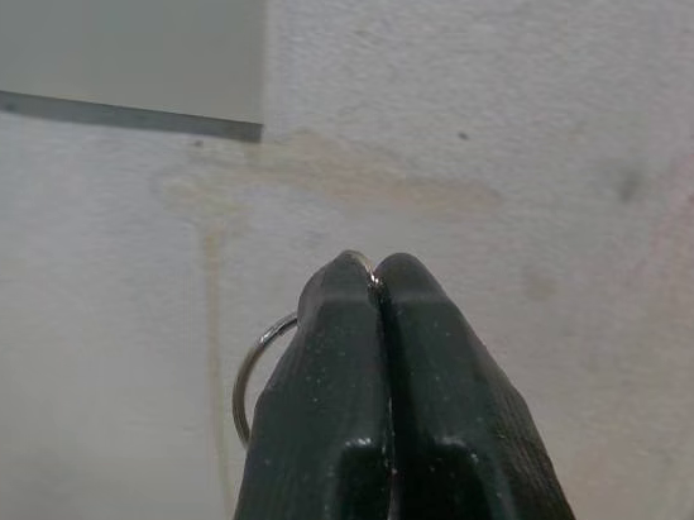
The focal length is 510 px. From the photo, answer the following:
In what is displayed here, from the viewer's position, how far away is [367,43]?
219 millimetres

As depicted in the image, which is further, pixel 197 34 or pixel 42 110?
pixel 42 110

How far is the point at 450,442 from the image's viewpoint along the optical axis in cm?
5.8

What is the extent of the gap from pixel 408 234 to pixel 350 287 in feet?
0.577

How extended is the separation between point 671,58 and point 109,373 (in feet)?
1.155

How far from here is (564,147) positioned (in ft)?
0.722

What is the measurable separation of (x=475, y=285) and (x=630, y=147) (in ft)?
0.292

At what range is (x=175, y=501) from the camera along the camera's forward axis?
37.6cm

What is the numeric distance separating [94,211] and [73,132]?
0.150 ft

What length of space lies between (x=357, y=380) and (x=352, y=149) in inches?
7.48

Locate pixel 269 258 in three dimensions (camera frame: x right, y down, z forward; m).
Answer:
(-0.042, -0.001, 0.275)

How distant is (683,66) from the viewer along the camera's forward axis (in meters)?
0.200

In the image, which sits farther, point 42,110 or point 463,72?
point 42,110

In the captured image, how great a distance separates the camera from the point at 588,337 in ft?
0.831

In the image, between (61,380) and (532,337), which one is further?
(61,380)

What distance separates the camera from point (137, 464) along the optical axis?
0.370 m

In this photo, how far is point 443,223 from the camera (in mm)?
245

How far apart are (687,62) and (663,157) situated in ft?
0.120

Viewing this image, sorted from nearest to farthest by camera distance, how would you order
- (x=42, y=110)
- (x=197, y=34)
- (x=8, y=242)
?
1. (x=197, y=34)
2. (x=42, y=110)
3. (x=8, y=242)

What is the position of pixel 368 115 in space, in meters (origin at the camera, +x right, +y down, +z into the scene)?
(0.010, -0.065, 0.232)

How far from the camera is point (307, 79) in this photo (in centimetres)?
23.1

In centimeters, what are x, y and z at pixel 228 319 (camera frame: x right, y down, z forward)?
(-6.9, 3.5, 29.7)

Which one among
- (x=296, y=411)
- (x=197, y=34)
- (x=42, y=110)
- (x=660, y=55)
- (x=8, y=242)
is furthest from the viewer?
(x=8, y=242)
